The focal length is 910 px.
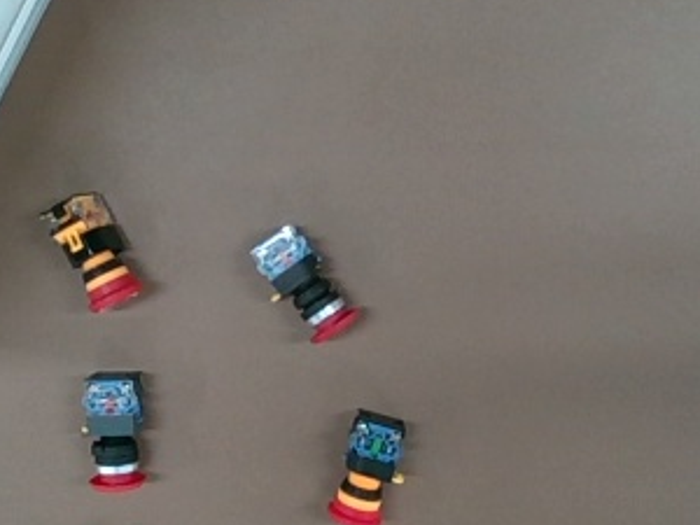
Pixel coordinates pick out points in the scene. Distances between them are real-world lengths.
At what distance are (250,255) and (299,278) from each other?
4.6 cm

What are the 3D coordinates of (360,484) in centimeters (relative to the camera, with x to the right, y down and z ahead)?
(0.7, 15.0, 61.2)

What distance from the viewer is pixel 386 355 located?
629 millimetres

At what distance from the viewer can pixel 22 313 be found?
0.625m

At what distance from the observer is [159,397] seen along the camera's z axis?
63.2 centimetres

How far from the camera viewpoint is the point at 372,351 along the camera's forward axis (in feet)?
2.061

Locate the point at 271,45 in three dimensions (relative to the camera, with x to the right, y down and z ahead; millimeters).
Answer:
(-52, -145, 605)

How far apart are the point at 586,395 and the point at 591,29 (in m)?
0.250

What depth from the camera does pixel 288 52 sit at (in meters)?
0.606

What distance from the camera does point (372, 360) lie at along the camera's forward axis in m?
0.629

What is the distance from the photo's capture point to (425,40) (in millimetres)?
605

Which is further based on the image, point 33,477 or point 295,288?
point 33,477

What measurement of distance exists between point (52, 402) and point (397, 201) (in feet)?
0.918

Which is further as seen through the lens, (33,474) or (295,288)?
(33,474)

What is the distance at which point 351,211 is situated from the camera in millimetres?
617

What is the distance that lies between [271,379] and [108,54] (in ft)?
0.810

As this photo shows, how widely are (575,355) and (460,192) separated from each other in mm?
139

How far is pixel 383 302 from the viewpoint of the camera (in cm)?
62.5

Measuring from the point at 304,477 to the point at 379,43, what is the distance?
304 millimetres

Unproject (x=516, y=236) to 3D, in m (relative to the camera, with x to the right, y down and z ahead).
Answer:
(0.114, -0.017, 0.620)
